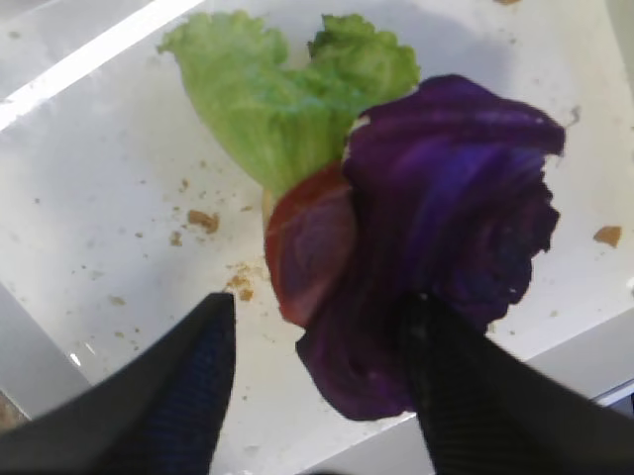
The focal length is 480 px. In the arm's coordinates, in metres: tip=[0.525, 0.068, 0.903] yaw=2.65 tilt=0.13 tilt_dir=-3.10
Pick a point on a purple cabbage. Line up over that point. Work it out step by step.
Purple cabbage: at (452, 197)
Where the gripper would land: (315, 298)
Gap right in the image ≈ 0.029 m
Gap up in the image ≈ 0.034 m
Image right, in the arm's axes = (cos(yaw), sin(yaw)) = (cos(2.65), sin(2.65)) = (-0.882, 0.472)
Image up, in the arm's axes = (-sin(yaw), cos(yaw)) = (-0.472, -0.882)
Move = gap right × image right + gap up × image up = 0.029 × (-0.882, 0.472) + 0.034 × (-0.472, -0.882) = (-0.042, -0.016) m
New position = tip + move = (0.525, 0.068) + (-0.042, -0.016) = (0.483, 0.052) m
Length of the move = √((-0.042)² + (-0.016)²) = 0.045 m
Lined up before moving (within 0.02 m)? 0.045 ≥ 0.02, so no
